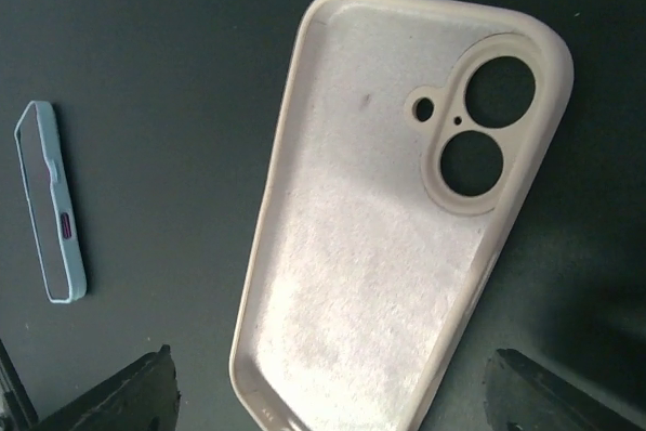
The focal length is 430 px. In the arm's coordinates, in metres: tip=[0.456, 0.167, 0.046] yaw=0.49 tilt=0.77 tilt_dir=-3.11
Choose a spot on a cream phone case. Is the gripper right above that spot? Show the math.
Cream phone case: at (389, 258)
Where the gripper would land: (410, 329)
Offset right in the image ≈ -0.008 m
Offset up in the image ≈ 0.019 m
Image right, in the arm's axes = (cos(yaw), sin(yaw)) = (cos(0.49), sin(0.49)) = (0.882, 0.471)
Image up, in the arm's axes = (-sin(yaw), cos(yaw)) = (-0.471, 0.882)
Move = offset right × image right + offset up × image up = -0.008 × (0.882, 0.471) + 0.019 × (-0.471, 0.882) = (-0.016, 0.013) m
New position = tip + move = (0.456, 0.167) + (-0.016, 0.013) = (0.440, 0.180) m
Distance to move = √((-0.016)² + 0.013²) = 0.021 m
Lined up (within 0.02 m)? 0.021 ≥ 0.02, so no
